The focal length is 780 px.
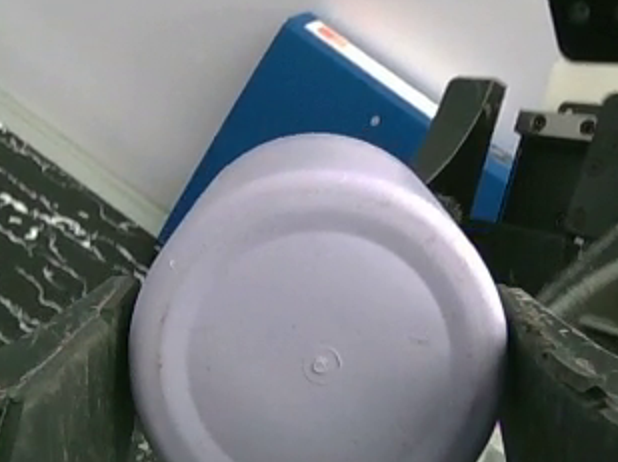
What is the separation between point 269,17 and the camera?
763mm

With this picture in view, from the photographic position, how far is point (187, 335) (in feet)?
0.39

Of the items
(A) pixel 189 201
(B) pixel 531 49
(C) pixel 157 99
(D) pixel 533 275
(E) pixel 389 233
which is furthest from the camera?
(C) pixel 157 99

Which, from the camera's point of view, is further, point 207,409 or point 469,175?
point 469,175

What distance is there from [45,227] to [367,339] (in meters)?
0.67

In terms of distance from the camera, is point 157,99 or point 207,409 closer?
point 207,409

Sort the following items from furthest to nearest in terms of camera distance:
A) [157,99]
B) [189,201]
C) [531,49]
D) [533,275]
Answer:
[157,99], [189,201], [531,49], [533,275]

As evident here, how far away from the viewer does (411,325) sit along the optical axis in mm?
119

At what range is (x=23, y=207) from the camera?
74.8 centimetres

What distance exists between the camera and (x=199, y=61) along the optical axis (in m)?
0.81

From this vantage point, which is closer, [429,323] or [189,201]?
[429,323]

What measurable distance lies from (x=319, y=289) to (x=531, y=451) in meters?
0.04

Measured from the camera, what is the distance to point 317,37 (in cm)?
68.9

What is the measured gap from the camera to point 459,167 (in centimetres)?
26.4

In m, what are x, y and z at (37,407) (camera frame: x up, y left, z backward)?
(-0.020, 0.030, -0.089)

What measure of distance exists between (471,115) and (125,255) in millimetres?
552

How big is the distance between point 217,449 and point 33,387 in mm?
37

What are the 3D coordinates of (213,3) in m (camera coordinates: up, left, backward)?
(0.229, 0.096, -0.776)

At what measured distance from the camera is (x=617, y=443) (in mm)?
85

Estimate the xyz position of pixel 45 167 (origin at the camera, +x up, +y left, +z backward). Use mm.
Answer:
(66, 268, -799)

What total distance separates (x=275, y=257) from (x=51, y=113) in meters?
0.85

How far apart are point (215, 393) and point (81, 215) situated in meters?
0.69

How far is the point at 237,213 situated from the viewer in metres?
0.12
